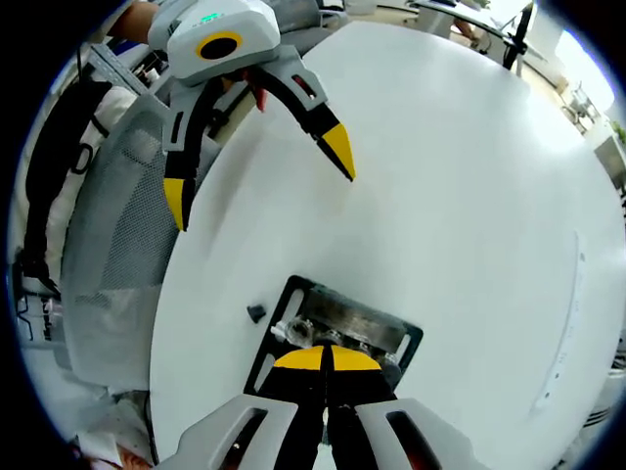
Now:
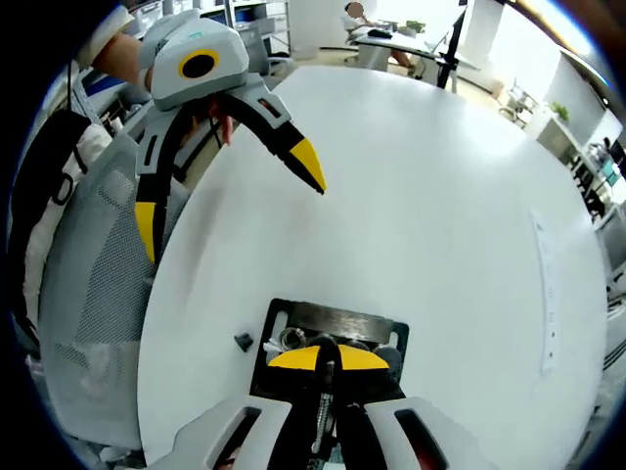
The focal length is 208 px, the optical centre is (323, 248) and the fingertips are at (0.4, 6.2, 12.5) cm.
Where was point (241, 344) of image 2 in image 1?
[253, 316]
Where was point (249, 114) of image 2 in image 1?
[282, 90]
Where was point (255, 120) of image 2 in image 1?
[289, 98]
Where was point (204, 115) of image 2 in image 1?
[238, 78]
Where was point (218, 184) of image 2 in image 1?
[250, 144]
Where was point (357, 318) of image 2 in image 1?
[370, 321]
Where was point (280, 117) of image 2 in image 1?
[315, 97]
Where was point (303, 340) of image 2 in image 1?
[310, 333]
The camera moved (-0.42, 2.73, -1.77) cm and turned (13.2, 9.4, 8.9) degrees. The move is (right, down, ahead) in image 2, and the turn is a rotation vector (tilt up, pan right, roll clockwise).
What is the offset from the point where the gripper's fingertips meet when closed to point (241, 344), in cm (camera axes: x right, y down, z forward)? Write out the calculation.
Same point in image 1: (253, 316)
Lens distortion: too large to triangulate
Estimated depth ≈ 17.0 cm
Right of the camera ≈ -7.6 cm
Down from the camera ≈ 9.1 cm
From the fingertips = (right, down, depth) - fingertips = (-7.6, 9.1, 17.0) - (0.4, 6.2, 12.5) = (-8.0, 2.9, 4.5) cm
Between the fingers? no
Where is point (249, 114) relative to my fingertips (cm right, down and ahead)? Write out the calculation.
Same point in image 1: (282, 90)
Lens distortion: too large to triangulate
Estimated depth ≈ 14.1 cm
Right of the camera ≈ -6.2 cm
Down from the camera ≈ -11.3 cm
From the fingertips = (right, down, depth) - fingertips = (-6.2, -11.3, 14.1) - (0.4, 6.2, 12.5) = (-6.6, -17.5, 1.6) cm
Between the fingers? no
